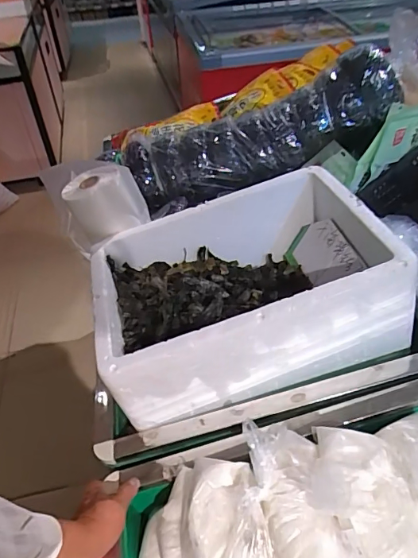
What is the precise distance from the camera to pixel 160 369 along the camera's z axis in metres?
0.577

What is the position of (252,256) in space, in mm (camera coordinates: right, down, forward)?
(86, -45, 888)

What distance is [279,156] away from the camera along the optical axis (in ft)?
3.570

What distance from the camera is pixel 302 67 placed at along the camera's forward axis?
1.493 meters

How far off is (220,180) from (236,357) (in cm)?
60.6

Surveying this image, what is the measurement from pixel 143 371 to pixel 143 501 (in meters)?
0.216

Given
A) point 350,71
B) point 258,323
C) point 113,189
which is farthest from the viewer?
point 350,71

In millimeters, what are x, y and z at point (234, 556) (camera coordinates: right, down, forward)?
(27, 296, 474)

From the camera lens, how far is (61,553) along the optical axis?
1.550 feet

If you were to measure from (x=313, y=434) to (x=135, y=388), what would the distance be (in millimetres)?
246

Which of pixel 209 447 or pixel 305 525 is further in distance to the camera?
pixel 209 447

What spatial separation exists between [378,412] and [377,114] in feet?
2.540

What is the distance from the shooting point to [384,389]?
628 millimetres

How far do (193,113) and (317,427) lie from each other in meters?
1.181

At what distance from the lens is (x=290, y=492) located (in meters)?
0.500

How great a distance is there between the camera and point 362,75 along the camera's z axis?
1.055 metres

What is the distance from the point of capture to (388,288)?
0.603 m

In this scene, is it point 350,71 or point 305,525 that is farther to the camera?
point 350,71

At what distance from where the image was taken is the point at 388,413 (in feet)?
1.972

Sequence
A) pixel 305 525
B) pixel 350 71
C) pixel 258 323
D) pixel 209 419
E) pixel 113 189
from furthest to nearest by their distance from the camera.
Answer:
pixel 350 71, pixel 113 189, pixel 209 419, pixel 258 323, pixel 305 525

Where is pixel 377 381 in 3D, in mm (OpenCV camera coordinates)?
(241, 147, 640)

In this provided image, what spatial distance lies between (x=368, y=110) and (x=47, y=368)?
1.409m

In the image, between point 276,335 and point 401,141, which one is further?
point 401,141
